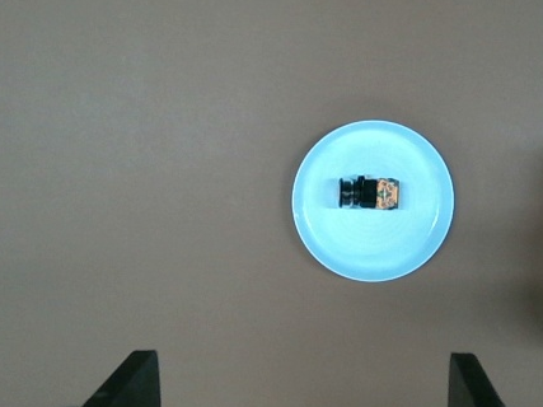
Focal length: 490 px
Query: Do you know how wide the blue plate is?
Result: roughly 18.6 cm
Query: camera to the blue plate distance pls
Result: roughly 58.4 cm
